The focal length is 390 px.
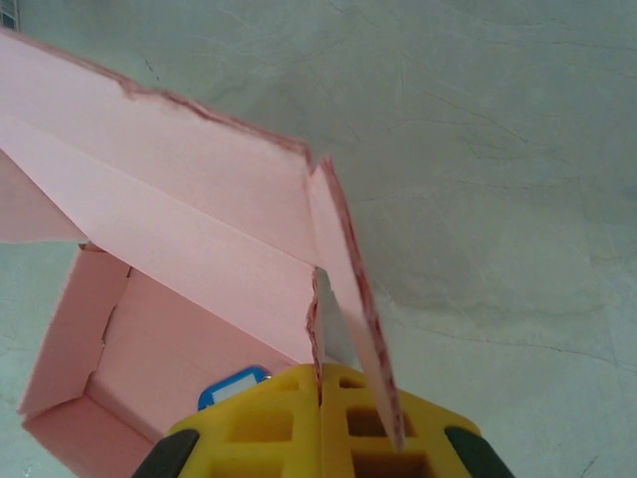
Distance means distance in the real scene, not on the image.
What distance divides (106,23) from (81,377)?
0.745 ft

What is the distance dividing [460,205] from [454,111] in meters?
0.047

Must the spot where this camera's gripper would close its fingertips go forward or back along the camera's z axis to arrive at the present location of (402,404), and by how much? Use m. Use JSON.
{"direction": "back", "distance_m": 0.025}

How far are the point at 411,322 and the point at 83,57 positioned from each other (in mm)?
268

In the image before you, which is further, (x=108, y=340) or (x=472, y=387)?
(x=108, y=340)

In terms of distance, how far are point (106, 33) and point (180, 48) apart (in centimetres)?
6.0

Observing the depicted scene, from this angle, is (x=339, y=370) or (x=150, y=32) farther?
(x=150, y=32)

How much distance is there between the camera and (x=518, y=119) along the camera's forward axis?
0.186 m

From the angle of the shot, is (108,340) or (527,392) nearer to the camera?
(527,392)

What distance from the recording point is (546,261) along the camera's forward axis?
0.596 ft

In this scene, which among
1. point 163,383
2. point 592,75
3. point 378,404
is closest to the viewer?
point 378,404

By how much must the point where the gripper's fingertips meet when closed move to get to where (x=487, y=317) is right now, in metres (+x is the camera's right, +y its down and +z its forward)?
(0.082, 0.002, 0.095)

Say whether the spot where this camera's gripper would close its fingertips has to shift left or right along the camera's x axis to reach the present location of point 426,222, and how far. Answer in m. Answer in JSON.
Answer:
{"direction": "right", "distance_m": 0.055}

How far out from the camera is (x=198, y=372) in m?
0.227

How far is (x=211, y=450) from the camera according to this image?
2.30 inches

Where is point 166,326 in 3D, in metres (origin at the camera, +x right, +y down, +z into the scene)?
(-0.088, 0.051, 0.234)

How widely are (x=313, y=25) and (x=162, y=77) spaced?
0.324 ft

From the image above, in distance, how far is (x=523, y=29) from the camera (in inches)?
7.34

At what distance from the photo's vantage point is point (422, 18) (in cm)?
20.0

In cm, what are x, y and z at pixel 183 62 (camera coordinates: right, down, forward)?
(-8.0, -10.9, 23.8)

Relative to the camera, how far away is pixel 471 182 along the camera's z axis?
192mm

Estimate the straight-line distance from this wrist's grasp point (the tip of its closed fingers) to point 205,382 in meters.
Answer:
0.154

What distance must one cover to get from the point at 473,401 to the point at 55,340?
219mm

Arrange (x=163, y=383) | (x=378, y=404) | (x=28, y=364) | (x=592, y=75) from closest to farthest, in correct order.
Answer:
(x=378, y=404) → (x=592, y=75) → (x=163, y=383) → (x=28, y=364)

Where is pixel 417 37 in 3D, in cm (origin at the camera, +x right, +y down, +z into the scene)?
(5.3, -10.5, 20.0)

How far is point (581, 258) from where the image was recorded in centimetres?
17.8

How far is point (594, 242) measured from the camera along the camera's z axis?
17.6cm
